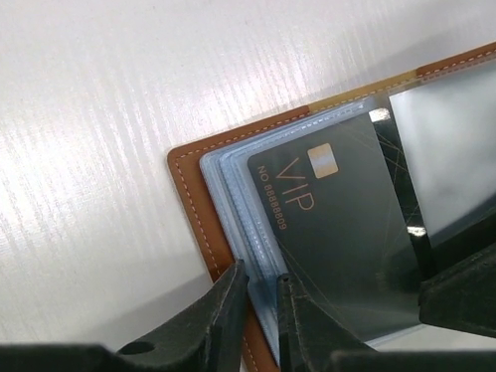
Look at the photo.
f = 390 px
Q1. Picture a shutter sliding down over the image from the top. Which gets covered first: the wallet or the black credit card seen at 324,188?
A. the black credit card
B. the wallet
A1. B

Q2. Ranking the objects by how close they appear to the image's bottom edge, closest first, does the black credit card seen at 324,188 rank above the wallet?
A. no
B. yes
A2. B

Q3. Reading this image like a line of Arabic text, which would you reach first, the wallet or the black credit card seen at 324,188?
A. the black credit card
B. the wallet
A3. B

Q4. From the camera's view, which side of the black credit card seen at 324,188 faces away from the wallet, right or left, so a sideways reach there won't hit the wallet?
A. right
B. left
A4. B

